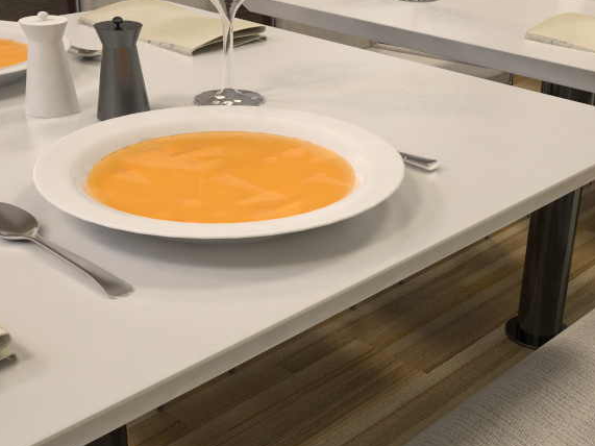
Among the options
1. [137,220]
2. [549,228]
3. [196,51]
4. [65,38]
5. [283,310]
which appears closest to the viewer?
[283,310]

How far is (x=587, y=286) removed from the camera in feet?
7.51

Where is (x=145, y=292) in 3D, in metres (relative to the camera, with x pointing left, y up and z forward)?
(0.11, -0.05, 0.66)

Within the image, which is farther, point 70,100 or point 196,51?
point 196,51

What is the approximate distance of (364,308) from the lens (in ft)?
7.13

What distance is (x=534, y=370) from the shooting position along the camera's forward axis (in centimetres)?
101

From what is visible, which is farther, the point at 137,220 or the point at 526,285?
the point at 526,285

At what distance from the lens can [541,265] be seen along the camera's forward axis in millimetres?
1958

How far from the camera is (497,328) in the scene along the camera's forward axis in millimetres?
2097

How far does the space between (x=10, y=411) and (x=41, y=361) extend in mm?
53

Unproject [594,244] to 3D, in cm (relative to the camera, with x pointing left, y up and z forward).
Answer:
(-82, -6, 251)

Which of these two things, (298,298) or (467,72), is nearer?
(298,298)

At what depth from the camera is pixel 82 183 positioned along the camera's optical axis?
0.79 m

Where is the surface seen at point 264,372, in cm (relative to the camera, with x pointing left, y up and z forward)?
(7, -31, 193)

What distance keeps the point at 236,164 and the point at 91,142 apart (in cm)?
14

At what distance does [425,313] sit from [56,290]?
5.16 feet

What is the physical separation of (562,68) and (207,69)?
1.63ft

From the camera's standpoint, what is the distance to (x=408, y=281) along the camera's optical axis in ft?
7.55

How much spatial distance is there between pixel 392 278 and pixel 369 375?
1213 millimetres

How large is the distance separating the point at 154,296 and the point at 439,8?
1104 millimetres

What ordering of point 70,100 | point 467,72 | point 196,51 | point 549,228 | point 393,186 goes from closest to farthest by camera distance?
point 393,186 < point 70,100 < point 196,51 < point 549,228 < point 467,72

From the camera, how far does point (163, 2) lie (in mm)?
1492

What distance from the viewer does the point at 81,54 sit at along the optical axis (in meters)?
1.24
